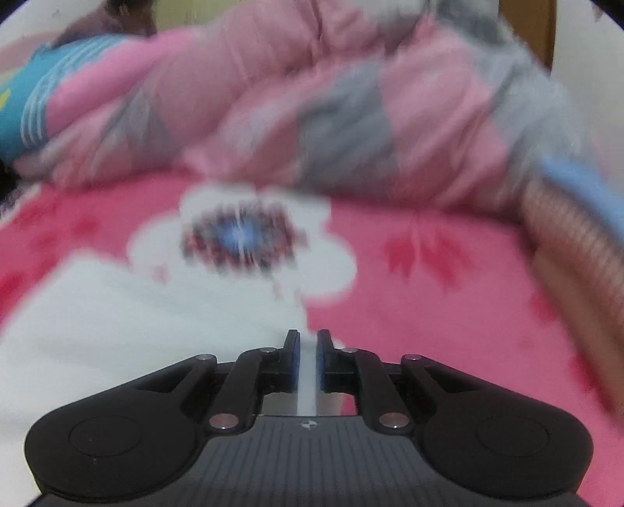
Check whether the distance from the camera to the spot at [514, 363] is below 3.4 in. Yes or no?

no

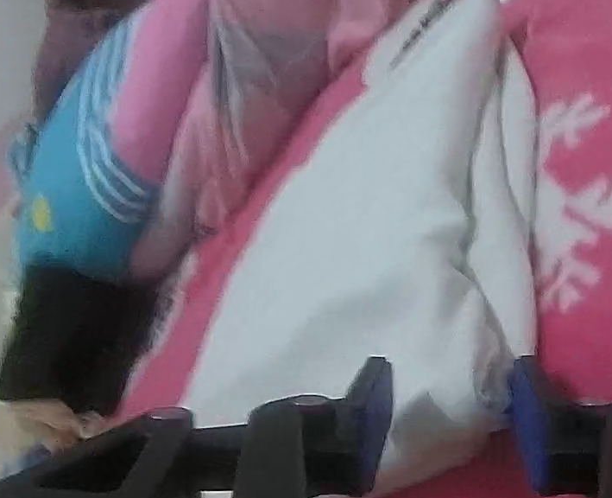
Check whether the distance from the camera to the spot at [601, 416] is below 2.2 in. Yes or no?

no

